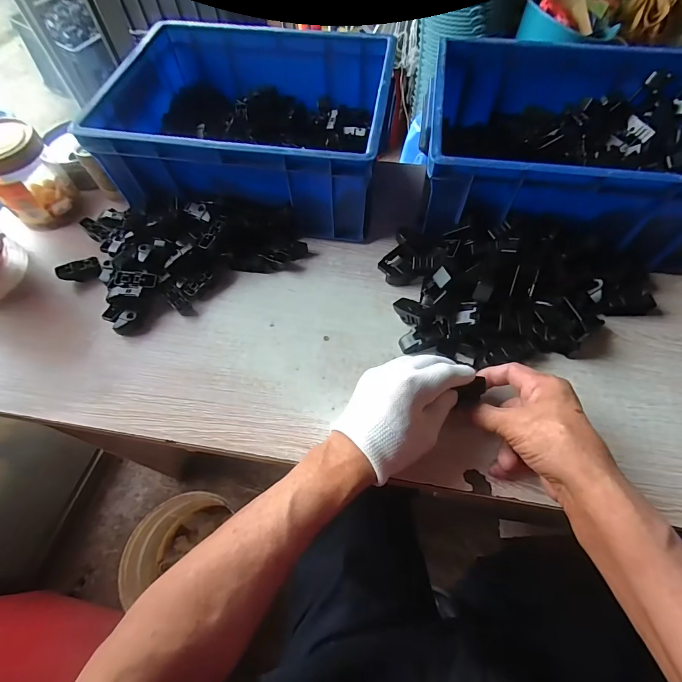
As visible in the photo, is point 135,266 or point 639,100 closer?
point 135,266

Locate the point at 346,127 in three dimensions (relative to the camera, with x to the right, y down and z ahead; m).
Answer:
(0.008, -0.317, 0.544)

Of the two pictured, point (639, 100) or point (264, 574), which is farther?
point (639, 100)

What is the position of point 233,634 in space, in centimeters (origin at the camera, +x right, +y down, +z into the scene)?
(-7.8, 21.3, 26.7)

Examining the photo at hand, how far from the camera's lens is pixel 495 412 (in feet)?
1.050

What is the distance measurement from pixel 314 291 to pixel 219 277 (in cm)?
11.7

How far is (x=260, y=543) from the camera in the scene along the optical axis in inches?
10.98

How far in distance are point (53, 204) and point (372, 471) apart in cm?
53.1

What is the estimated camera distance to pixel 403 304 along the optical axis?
432mm

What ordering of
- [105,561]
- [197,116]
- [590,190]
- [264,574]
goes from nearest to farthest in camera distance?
[264,574], [590,190], [197,116], [105,561]

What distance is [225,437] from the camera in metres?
0.366

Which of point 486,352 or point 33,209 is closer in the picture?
point 486,352

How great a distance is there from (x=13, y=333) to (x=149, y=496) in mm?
781

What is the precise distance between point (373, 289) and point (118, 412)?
31.2 cm

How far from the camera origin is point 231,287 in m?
0.452

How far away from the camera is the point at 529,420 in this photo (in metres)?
0.297

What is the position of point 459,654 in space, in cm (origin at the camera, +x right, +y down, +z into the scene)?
(10.9, 28.8, 33.9)

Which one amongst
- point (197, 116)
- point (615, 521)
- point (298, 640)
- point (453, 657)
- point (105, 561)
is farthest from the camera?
point (105, 561)

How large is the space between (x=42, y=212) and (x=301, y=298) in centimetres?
36.5

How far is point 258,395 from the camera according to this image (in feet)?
1.275

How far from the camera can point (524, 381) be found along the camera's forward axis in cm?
33.3

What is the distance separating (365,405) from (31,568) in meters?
1.154

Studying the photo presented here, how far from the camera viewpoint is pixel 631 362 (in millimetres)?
398
